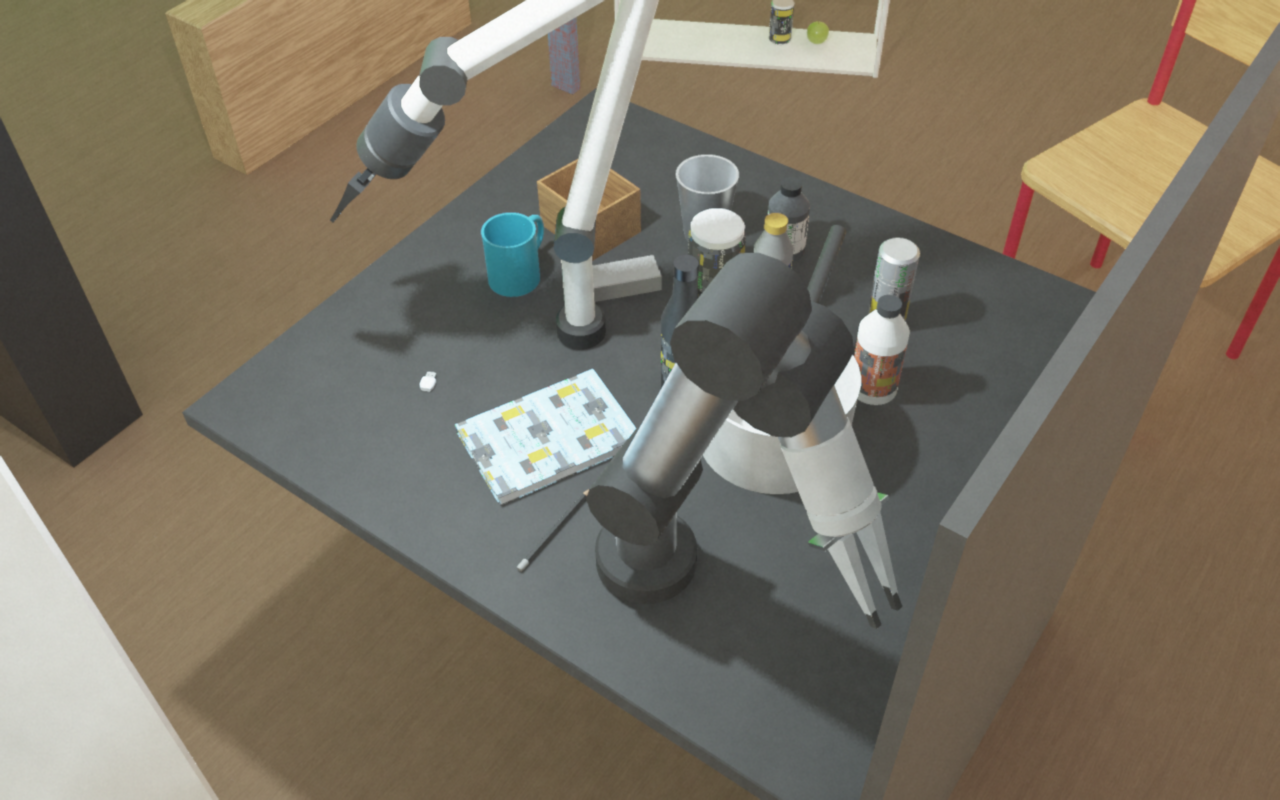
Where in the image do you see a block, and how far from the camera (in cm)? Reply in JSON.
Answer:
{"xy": [626, 278], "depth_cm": 174.1}

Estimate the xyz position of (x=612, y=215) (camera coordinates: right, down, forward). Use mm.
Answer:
(-40, -270, 1782)

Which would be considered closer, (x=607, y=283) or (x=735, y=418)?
(x=735, y=418)

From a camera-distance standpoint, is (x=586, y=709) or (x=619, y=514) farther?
(x=586, y=709)

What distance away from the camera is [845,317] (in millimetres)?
1725

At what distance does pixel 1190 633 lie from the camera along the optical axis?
224.6 cm

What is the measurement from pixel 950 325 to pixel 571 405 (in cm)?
55.0

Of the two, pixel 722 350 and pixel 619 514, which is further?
pixel 619 514

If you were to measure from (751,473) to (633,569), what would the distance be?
0.659ft

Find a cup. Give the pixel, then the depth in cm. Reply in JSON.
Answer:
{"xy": [705, 180], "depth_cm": 182.0}

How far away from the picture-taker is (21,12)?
3750mm

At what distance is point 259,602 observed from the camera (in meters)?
2.315

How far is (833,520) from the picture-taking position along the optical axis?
3.897 feet

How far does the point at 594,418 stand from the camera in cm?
158.1

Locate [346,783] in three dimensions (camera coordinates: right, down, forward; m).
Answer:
(-0.499, 0.653, 2.071)

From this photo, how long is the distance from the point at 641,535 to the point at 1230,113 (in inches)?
27.70

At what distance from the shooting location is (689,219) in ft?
5.879

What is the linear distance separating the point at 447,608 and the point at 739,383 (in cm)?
138.3

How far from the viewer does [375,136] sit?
140.6 cm
